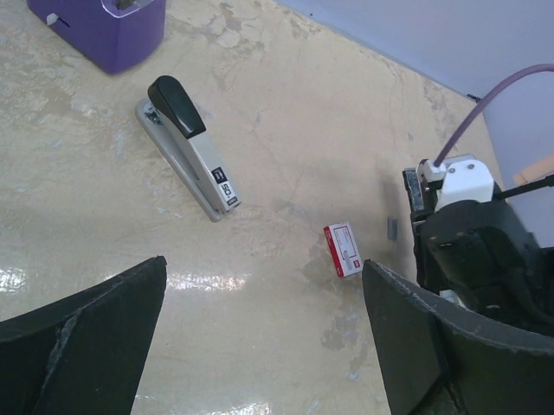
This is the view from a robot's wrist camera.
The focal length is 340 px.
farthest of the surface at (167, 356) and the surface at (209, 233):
surface at (209, 233)
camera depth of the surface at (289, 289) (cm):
39.3
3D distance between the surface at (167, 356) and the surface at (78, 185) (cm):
17.6
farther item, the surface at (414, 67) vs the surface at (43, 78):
surface at (414, 67)
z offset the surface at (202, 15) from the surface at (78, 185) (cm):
14.4
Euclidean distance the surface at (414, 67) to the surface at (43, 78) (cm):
69.7
